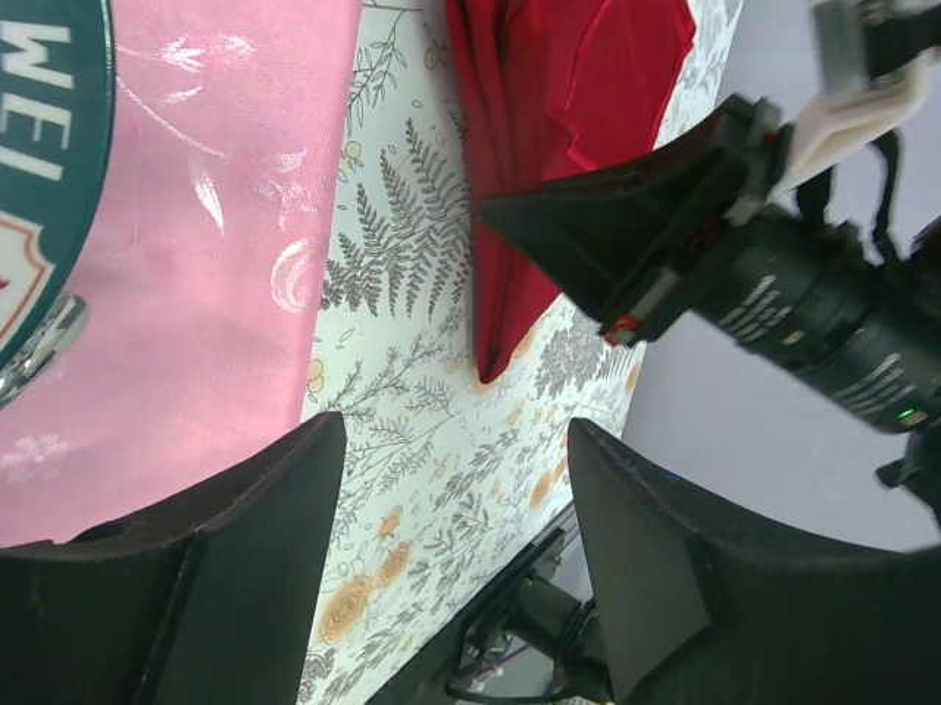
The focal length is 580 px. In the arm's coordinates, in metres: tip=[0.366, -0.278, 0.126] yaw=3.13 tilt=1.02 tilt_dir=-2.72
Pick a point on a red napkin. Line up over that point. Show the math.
Red napkin: pixel (566, 81)
Where the gripper would land: (224, 333)
Offset right in the image: about 0.241 m
Offset up in the image: about 0.066 m
Image right, in the arm's axes = (cos(yaw), sin(yaw)) = (cos(3.13), sin(3.13)) = (-1.000, 0.012)
Image up, in the arm's axes = (-sin(yaw), cos(yaw)) = (-0.012, -1.000)
Move = offset right * image right + offset up * image up = 0.241 * (-1.000, 0.012) + 0.066 * (-0.012, -1.000) = (-0.242, -0.063) m
New position = tip + move = (0.366, -0.278) + (-0.242, -0.063) = (0.124, -0.341) m
Length of the move = sqrt((-0.242)^2 + (-0.063)^2) = 0.250 m
Lined up before the move (within 0.02 m)? 0.250 >= 0.02, so no
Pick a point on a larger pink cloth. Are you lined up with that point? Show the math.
Larger pink cloth: pixel (197, 275)
Where the gripper would land: (224, 333)
Offset right in the image: about -0.004 m
Offset up in the image: about 0.022 m
Image right, in the arm's axes = (cos(yaw), sin(yaw)) = (cos(3.13), sin(3.13)) = (-1.000, 0.012)
Image up, in the arm's axes = (-sin(yaw), cos(yaw)) = (-0.012, -1.000)
Move = offset right * image right + offset up * image up = -0.004 * (-1.000, 0.012) + 0.022 * (-0.012, -1.000) = (0.004, -0.022) m
New position = tip + move = (0.366, -0.278) + (0.004, -0.022) = (0.370, -0.300) m
Length of the move = sqrt(0.004^2 + (-0.022)^2) = 0.022 m
Lined up (within 0.02 m)? 0.022 >= 0.02, so no
